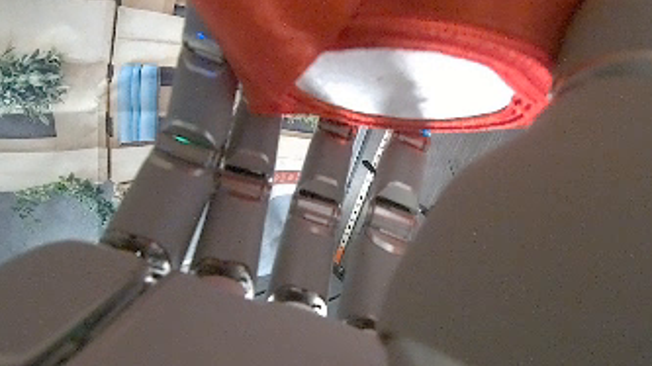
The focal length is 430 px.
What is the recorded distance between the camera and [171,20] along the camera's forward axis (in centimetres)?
69.4

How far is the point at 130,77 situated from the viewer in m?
0.708

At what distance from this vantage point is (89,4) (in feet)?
1.988

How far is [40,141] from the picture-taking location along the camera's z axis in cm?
64.6

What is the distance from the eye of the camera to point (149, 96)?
0.740 meters

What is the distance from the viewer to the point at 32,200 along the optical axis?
26.21 inches

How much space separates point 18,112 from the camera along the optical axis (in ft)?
2.010

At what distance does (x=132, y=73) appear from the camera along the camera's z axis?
70.7 centimetres
